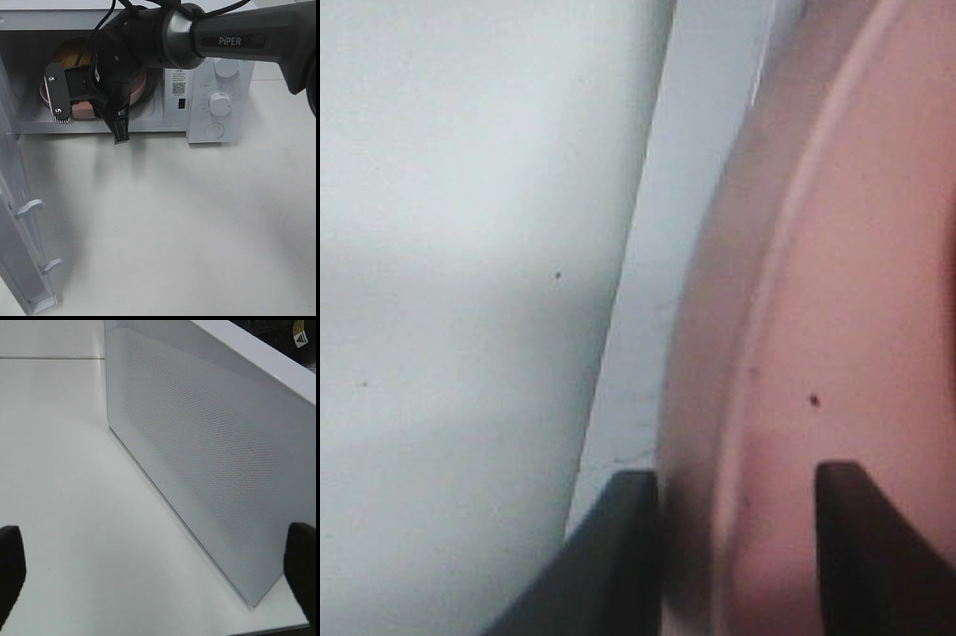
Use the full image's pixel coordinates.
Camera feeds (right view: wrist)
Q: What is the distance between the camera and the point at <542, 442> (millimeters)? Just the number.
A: 201
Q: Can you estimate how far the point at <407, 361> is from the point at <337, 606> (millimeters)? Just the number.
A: 48
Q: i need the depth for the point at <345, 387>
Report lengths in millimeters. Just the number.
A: 177
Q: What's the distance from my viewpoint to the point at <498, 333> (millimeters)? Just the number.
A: 190
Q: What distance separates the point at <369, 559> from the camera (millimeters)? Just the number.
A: 188
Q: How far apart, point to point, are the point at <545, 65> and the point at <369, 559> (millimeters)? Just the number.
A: 100
